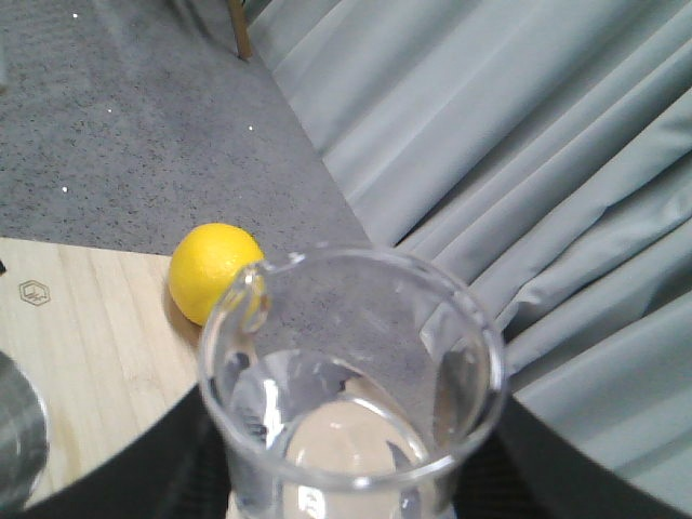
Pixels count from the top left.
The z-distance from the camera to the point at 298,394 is 118 millimeters.
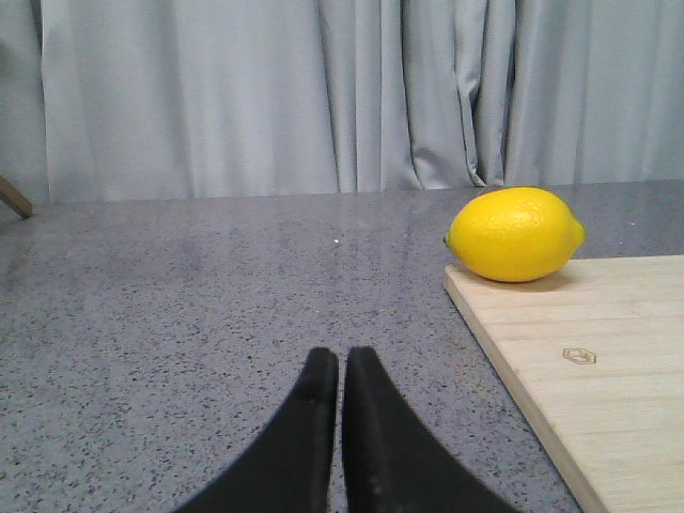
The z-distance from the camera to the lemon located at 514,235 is 345 millimeters.
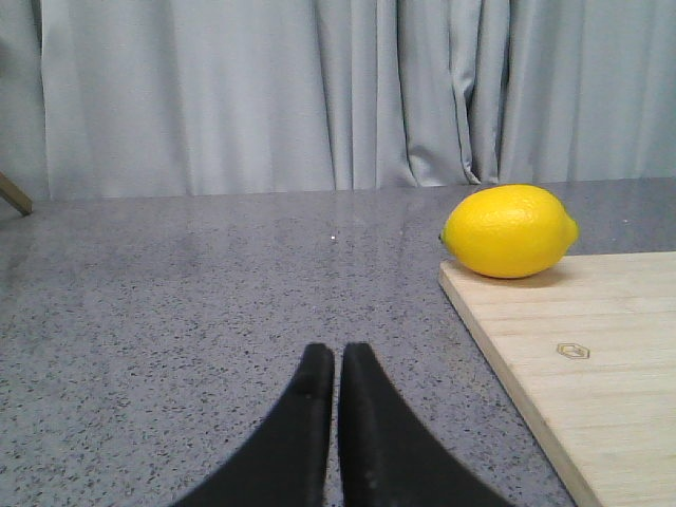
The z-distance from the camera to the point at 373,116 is 689 millimeters.
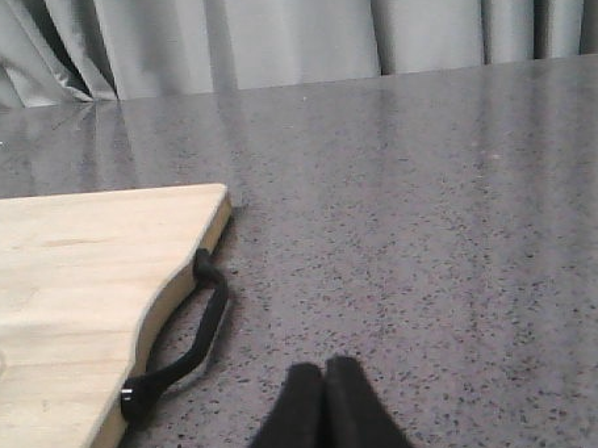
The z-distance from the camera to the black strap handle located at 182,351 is 278 millimeters.
